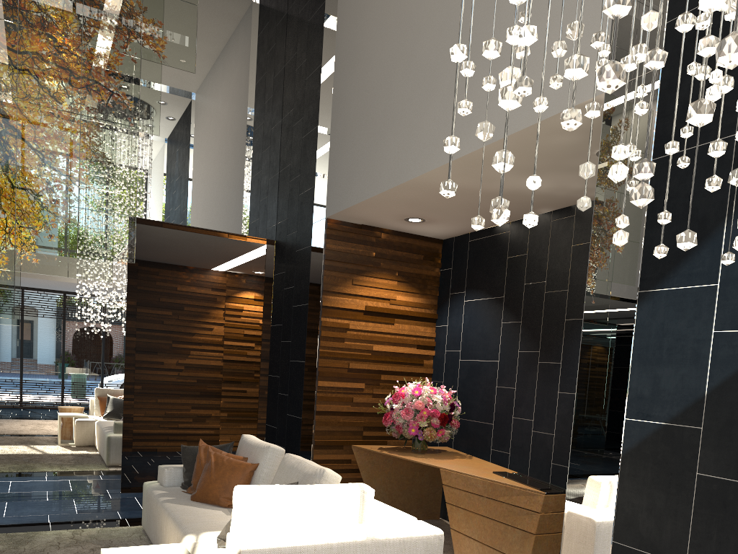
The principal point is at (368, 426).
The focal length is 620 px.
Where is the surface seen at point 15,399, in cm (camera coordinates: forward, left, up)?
(590, 335, 26)

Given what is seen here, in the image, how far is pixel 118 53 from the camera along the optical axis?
5162 mm

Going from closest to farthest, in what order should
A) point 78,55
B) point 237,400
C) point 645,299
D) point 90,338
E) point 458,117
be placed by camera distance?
point 645,299
point 458,117
point 78,55
point 90,338
point 237,400

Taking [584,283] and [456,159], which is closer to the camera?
[456,159]

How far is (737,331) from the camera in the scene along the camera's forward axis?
2.33m

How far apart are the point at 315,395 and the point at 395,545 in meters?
3.12

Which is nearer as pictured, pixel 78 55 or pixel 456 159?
pixel 456 159

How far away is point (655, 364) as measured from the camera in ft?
8.65

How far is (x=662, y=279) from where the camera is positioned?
261cm

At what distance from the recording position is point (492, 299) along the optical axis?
5.60 metres

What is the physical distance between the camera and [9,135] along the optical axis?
4.87 metres

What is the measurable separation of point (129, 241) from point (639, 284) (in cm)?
431

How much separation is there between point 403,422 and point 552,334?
1.41m

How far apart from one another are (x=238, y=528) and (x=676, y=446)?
1.92 meters

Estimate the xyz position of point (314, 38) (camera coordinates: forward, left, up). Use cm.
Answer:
(601, 53, 375)

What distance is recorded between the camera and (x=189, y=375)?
373 inches

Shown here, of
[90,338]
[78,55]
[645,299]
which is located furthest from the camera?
[90,338]

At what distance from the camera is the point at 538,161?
3862mm

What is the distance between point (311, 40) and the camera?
6.07 metres

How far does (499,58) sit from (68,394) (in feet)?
15.9

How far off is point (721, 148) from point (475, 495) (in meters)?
3.06

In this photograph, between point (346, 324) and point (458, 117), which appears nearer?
point (458, 117)

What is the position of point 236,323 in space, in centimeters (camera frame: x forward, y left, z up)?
(975, 207, 161)
